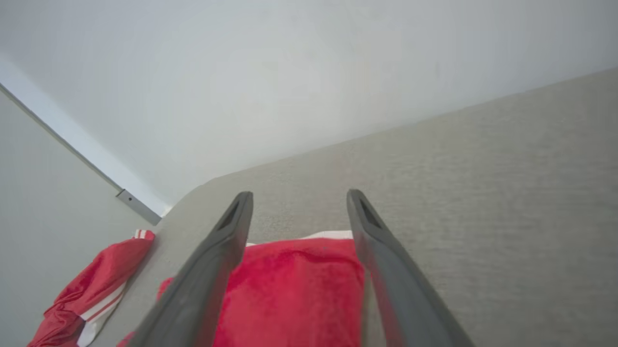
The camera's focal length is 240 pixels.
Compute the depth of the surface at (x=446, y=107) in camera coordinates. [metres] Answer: 0.425
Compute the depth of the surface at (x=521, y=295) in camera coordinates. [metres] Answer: 0.114
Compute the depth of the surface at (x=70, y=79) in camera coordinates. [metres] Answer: 0.658
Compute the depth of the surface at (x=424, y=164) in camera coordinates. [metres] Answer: 0.223
